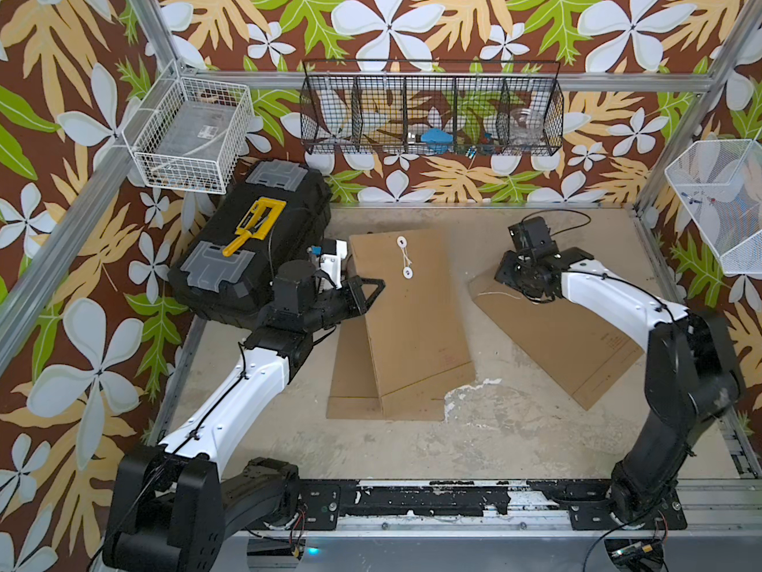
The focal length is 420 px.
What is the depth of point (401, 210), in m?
1.229
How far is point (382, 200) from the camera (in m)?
1.268
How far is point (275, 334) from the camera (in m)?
0.620
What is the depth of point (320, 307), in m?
0.693
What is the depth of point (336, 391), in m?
0.893
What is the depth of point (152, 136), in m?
0.819
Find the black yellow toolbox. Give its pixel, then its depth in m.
(244, 270), 0.866 m
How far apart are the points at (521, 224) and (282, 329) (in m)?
0.440
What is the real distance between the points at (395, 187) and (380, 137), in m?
0.173
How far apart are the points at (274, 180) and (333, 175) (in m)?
0.194
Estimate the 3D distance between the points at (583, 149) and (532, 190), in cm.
18.2
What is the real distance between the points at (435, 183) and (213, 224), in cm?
59.3
